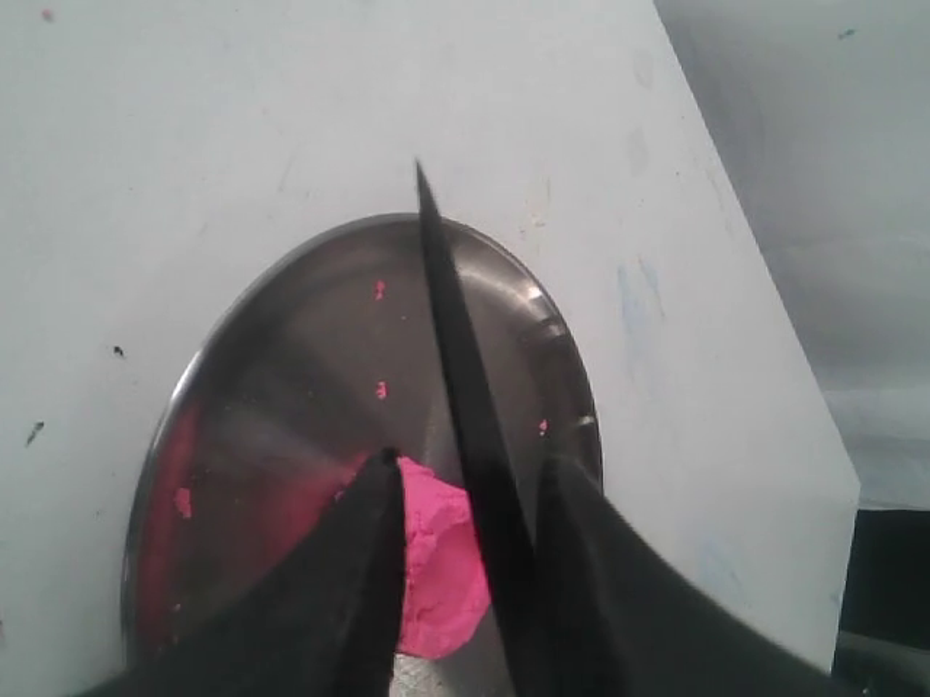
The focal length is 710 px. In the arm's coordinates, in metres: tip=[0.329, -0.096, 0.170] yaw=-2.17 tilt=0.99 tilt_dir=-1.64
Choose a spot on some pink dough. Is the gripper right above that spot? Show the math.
Pink dough: pixel (446, 598)
Spot straight below the gripper: (61, 448)
Gap right in the picture ~ 0.124 m
Gap up in the picture ~ -0.065 m
Picture right, in the arm's axes = (cos(yaw), sin(yaw)) = (cos(-2.17), sin(-2.17)) = (-0.564, -0.826)
Picture up, in the arm's axes = (-sin(yaw), cos(yaw)) = (0.826, -0.564)
Move = gap right * picture right + gap up * picture up = 0.124 * (-0.564, -0.826) + (-0.065) * (0.826, -0.564) = (-0.124, -0.066) m
New position = tip + move = (0.329, -0.096) + (-0.124, -0.066) = (0.205, -0.162) m
Length of the move = sqrt((-0.124)**2 + (-0.066)**2) = 0.140 m
Lined up (within 0.02 m)? 0.140 >= 0.02, so no
